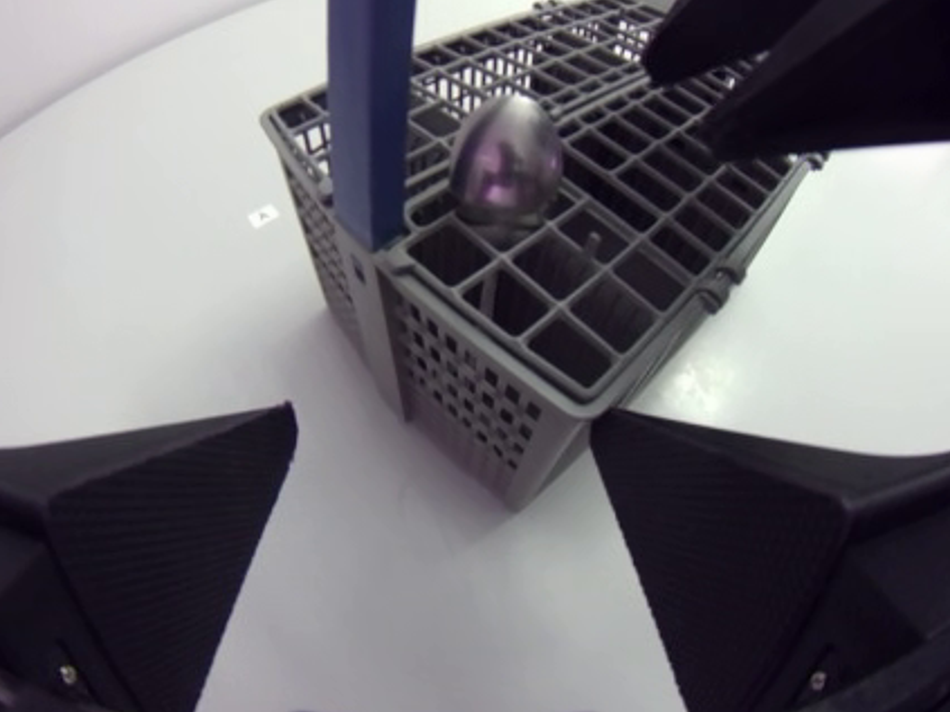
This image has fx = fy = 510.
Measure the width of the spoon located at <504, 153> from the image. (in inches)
about 1.1 in
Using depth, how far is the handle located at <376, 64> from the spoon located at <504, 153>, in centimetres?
about 3.9 cm
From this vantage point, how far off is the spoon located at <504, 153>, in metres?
about 0.115 m
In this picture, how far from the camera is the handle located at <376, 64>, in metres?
about 0.089 m
